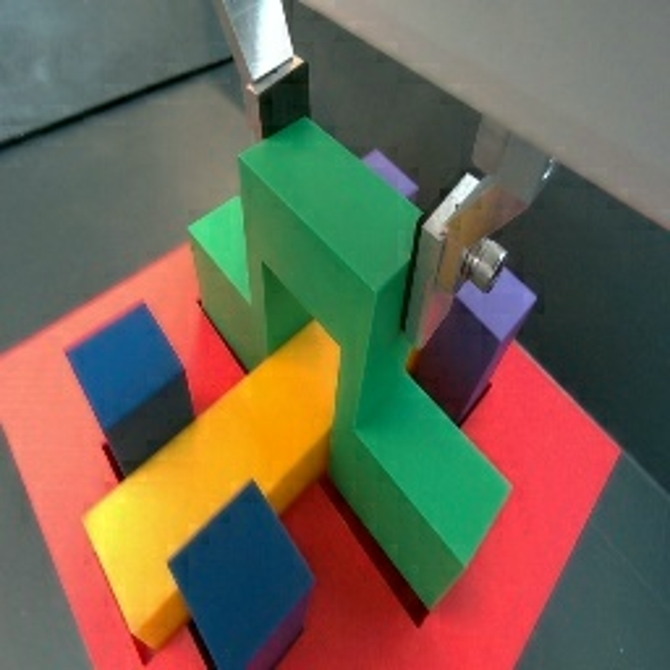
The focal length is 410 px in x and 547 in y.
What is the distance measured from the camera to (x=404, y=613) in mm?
166

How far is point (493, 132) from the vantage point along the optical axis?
0.091m

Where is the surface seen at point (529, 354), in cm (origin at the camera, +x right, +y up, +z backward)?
(15.4, -1.1, -30.9)

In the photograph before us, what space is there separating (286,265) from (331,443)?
66 millimetres

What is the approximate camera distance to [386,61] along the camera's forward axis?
1.094 feet

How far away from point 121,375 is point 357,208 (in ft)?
0.300

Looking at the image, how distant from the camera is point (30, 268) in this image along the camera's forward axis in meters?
0.291

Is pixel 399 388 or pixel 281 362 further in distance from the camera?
pixel 281 362

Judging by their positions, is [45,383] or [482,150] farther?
[45,383]

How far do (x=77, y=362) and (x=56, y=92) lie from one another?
321mm

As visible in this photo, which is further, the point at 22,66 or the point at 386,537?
the point at 22,66

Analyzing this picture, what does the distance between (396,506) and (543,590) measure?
85 millimetres

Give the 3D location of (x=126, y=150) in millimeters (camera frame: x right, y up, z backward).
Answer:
(-180, 124, -364)

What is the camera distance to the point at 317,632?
6.28 inches

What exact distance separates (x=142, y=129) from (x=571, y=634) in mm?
438

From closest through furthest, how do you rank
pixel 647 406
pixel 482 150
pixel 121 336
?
pixel 482 150 < pixel 121 336 < pixel 647 406

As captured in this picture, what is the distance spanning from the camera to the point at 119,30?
39.0 cm

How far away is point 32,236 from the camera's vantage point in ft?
1.002

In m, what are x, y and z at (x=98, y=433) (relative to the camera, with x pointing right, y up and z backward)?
(-0.105, -0.034, -0.186)

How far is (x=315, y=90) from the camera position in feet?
1.303

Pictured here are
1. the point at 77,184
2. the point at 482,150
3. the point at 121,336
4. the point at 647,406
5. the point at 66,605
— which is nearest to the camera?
the point at 482,150

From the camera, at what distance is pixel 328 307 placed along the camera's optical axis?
0.125 meters

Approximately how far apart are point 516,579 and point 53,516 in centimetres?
19.8
